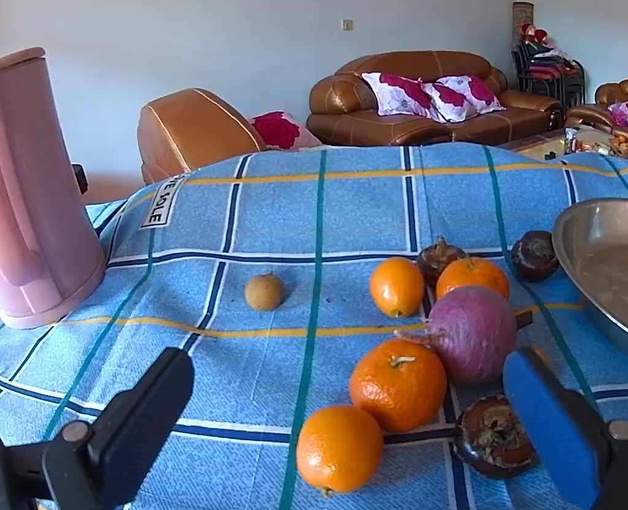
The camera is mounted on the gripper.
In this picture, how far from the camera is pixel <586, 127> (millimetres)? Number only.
2241
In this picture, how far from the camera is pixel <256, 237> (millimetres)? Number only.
322
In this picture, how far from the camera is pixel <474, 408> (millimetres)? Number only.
151
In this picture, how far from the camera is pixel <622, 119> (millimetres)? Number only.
2221
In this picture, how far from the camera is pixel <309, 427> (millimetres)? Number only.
148
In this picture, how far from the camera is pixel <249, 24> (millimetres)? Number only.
2127
